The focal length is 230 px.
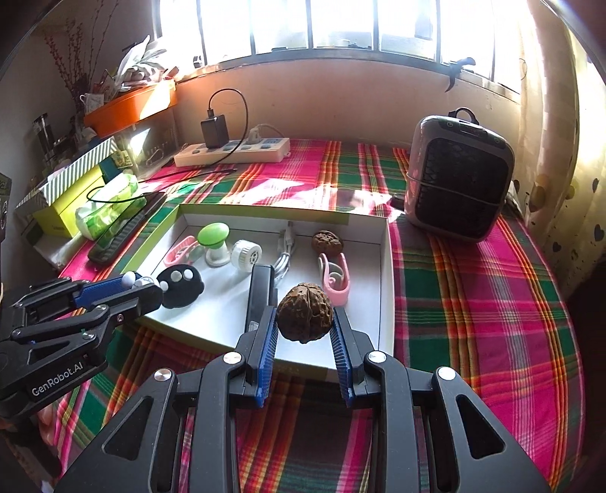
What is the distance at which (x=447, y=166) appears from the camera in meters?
0.182

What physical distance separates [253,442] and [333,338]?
9.9 centimetres

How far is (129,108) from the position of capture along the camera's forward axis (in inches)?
12.91

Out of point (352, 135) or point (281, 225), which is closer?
point (281, 225)

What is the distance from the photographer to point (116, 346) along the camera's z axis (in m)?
0.161

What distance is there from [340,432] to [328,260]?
145 mm

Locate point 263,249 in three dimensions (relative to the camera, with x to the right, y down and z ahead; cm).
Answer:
(-3.9, -0.5, 23.7)

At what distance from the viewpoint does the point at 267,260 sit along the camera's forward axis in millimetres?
226

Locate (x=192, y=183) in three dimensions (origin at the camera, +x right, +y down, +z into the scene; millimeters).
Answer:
(-195, -127, 372)

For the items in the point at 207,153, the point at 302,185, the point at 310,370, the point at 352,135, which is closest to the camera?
the point at 310,370

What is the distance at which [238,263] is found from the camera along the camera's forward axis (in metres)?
0.202

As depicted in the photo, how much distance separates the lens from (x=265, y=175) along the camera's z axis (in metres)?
0.360

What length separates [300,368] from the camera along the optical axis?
127 mm

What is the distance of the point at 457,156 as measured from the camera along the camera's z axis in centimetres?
17.1

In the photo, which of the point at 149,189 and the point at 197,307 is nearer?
the point at 197,307

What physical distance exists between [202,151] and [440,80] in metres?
0.528

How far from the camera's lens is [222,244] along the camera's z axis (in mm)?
221

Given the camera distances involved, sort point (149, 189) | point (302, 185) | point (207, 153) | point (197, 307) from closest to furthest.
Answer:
point (197, 307) < point (302, 185) < point (149, 189) < point (207, 153)

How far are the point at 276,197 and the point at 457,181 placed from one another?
22.5 cm

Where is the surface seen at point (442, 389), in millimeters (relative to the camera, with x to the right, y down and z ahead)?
(46, 43, 56)

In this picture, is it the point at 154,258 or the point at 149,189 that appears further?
the point at 149,189

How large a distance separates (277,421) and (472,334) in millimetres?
172

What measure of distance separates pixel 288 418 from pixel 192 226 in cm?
24.1
